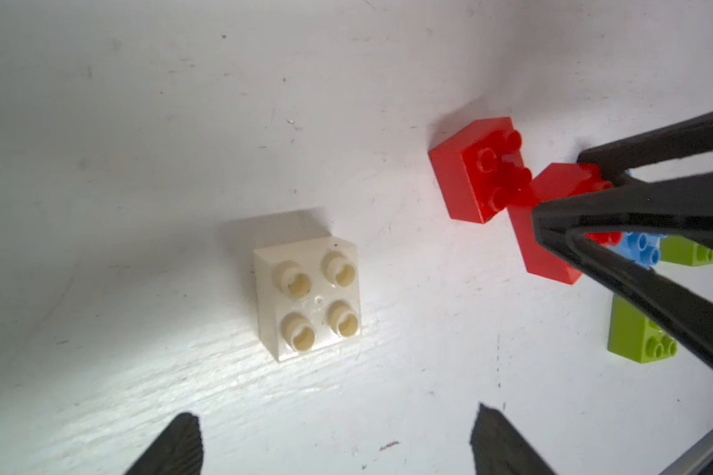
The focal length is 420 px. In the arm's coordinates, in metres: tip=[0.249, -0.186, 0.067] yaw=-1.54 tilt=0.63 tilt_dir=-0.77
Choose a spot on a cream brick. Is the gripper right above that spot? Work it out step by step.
Cream brick: at (308, 297)
Where the gripper would land: (283, 363)
Gap right in the image ≈ 0.008 m
Gap up in the image ≈ 0.019 m
Image right, in the arm's axes = (cos(yaw), sin(yaw)) = (cos(-1.54), sin(-1.54)) = (0.031, -1.000)
Image up, in the arm's axes = (-sin(yaw), cos(yaw)) = (1.000, 0.031)
Move = gap right * image right + gap up * image up = 0.008 * (0.031, -1.000) + 0.019 * (1.000, 0.031) = (0.019, -0.007) m
Target = tip + move = (0.249, -0.186) + (0.019, -0.007) = (0.268, -0.193) m
Length of the move = sqrt(0.019^2 + (-0.007)^2) = 0.02025 m
Lined up (within 0.02 m)? 0.02025 >= 0.02, so no
